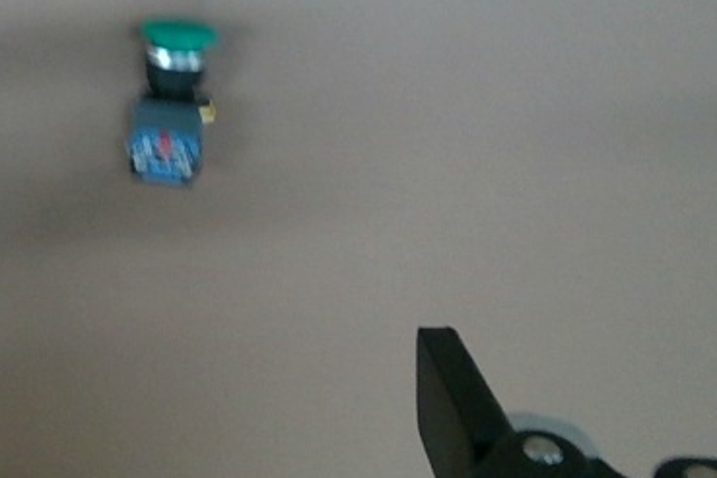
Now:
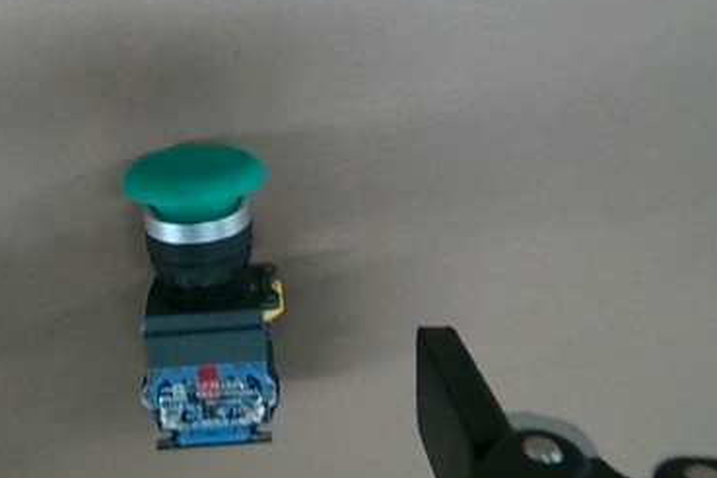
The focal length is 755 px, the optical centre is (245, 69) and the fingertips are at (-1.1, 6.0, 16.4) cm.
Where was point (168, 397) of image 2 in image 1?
[140, 146]
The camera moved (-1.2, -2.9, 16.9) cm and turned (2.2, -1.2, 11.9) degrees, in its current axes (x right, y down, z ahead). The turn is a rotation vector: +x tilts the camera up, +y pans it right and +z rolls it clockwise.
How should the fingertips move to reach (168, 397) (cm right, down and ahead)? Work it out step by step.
In image 1: (140, 146)
Lens distortion: small
With the camera's turn undone = (140, 146) rotated by (-2.2, 1.2, -11.9) degrees = (177, 193)
Disparity in y = 193 − 397 = -204 px
Pixels from centre = 193 − 69 = 124 px
Depth = (focal length × move down − pixels from centre × move ahead) / disparity = (755 × (-2.9) − 124 × 16.9) / (-204) = (-2189.5 − 2095.6) / (-204) = -4285.1 / (-204) = 21.0 cm
Right of the camera = (x − centre x) × depth / focal length = (168 − 245) × 21.0 / 755 = -2.1 cm
Down from the camera = (y − centre y) × depth / focal length = (397 − 69) × 21.0 / 755 = 9.1 cm
From the fingertips = (right, down, depth) − fingertips = (-2.1, 9.1, 21.0) − (-1.1, 6.0, 16.4) = (-1.0, 3.1, 4.6) cm
If I closed now, would that point be between the fingertips? no
